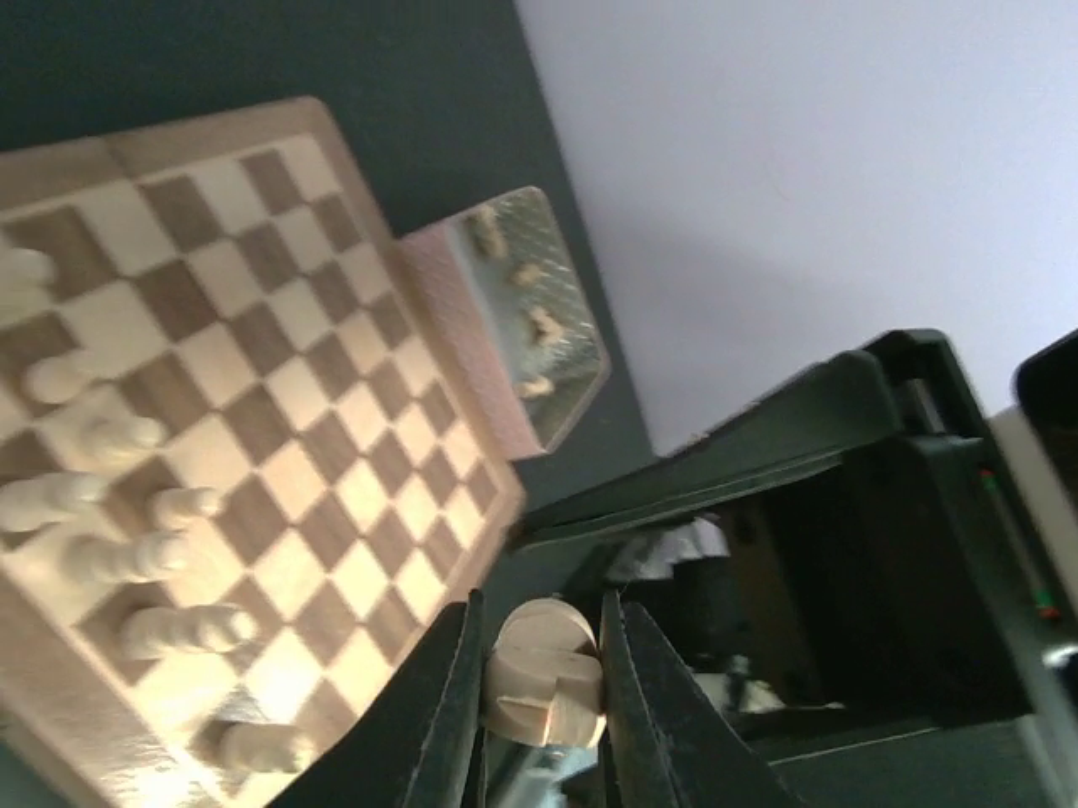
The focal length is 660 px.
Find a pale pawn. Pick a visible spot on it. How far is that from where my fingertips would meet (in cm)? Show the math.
Where the fingertips would meet: at (546, 636), depth ≈ 9.6 cm
Pale pawn: at (42, 500), depth ≈ 19.9 cm
Forward = object depth - fingertip depth = 19.9 - 9.6 = 10.3 cm
Right of the fingertips ≈ -15.2 cm
Down from the fingertips ≈ -0.5 cm
Distance = √(forward² + right² + down²) = √(10.3² + (-15.2)² + (-0.5)²) = 18.4 cm
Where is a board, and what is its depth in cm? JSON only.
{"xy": [241, 303], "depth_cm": 29.7}
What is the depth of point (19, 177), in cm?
22.7
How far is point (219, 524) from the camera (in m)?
0.27
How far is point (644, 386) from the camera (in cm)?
84.4
